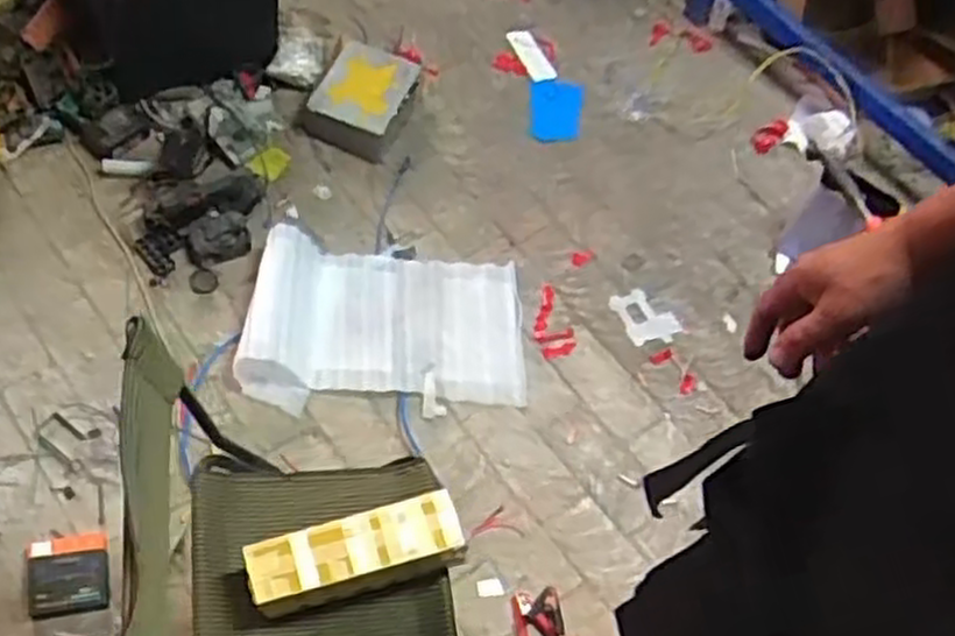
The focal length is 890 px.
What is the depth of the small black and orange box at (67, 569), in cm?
143.5
